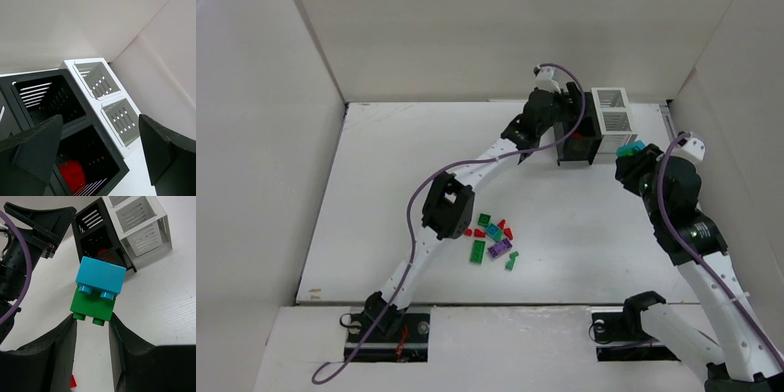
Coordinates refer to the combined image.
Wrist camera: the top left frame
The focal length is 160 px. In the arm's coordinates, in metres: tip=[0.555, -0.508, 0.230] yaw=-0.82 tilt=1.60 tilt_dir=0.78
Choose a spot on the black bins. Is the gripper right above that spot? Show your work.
Black bins: at (8, 83)
Spot straight below the gripper: (66, 146)
Offset right in the picture ~ -0.088 m
Offset up in the picture ~ 0.056 m
Picture right, in the arm's axes = (cos(yaw), sin(yaw)) = (cos(-0.82), sin(-0.82)) = (0.682, -0.731)
Picture up, in the arm's axes = (-sin(yaw), cos(yaw)) = (0.731, 0.682)
Move = offset right * picture right + offset up * picture up = -0.088 * (0.682, -0.731) + 0.056 * (0.731, 0.682) = (-0.019, 0.103) m
Goal = tip + move = (0.555, -0.508) + (-0.019, 0.103) = (0.536, -0.405) m
Length of the move = sqrt((-0.019)**2 + 0.103**2) = 0.105 m
Lined up (within 0.02 m)? 0.105 >= 0.02, so no
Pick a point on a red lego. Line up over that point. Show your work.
Red lego: at (73, 172)
Spot straight below the gripper: (66, 146)
Offset right in the picture ~ 0.048 m
Offset up in the picture ~ -0.001 m
Picture right, in the arm's axes = (cos(yaw), sin(yaw)) = (cos(-0.82), sin(-0.82)) = (0.682, -0.731)
Picture up, in the arm's axes = (-sin(yaw), cos(yaw)) = (0.731, 0.682)
Move = offset right * picture right + offset up * picture up = 0.048 * (0.682, -0.731) + (-0.001) * (0.731, 0.682) = (0.032, -0.036) m
Goal = tip + move = (0.555, -0.508) + (0.032, -0.036) = (0.587, -0.544) m
Length of the move = sqrt(0.032**2 + (-0.036)**2) = 0.048 m
Lined up to begin with (within 0.02 m)? 0.048 >= 0.02, so no
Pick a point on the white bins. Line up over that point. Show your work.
White bins: at (68, 65)
Spot straight below the gripper: (66, 146)
Offset right in the picture ~ -0.023 m
Offset up in the picture ~ 0.138 m
Picture right, in the arm's axes = (cos(yaw), sin(yaw)) = (cos(-0.82), sin(-0.82)) = (0.682, -0.731)
Picture up, in the arm's axes = (-sin(yaw), cos(yaw)) = (0.731, 0.682)
Move = offset right * picture right + offset up * picture up = -0.023 * (0.682, -0.731) + 0.138 * (0.731, 0.682) = (0.085, 0.111) m
Goal = tip + move = (0.555, -0.508) + (0.085, 0.111) = (0.640, -0.397) m
Length of the move = sqrt(0.085**2 + 0.111**2) = 0.140 m
Lined up to begin with (within 0.02 m)? 0.140 >= 0.02, so no
